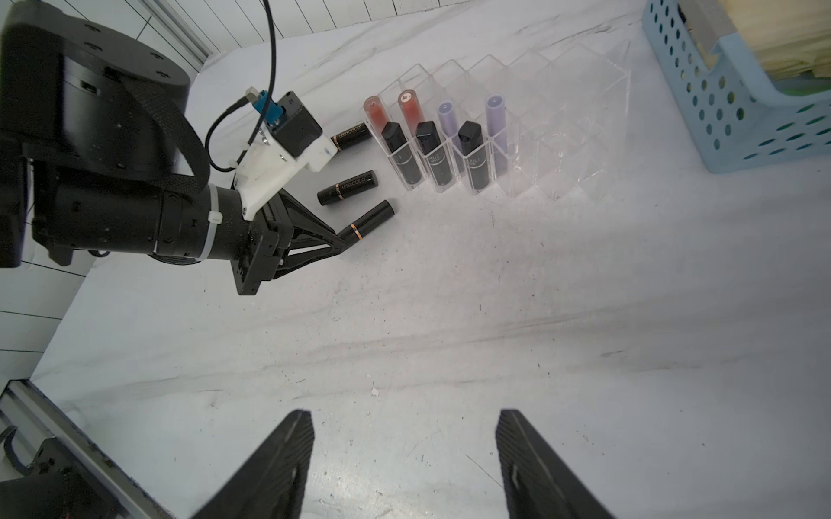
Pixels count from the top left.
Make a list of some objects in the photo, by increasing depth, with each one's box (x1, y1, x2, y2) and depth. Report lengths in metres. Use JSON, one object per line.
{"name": "purple lip gloss tube", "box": [486, 94, 508, 175], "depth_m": 0.252}
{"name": "purple lip gloss tube", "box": [437, 99, 465, 173], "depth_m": 0.278}

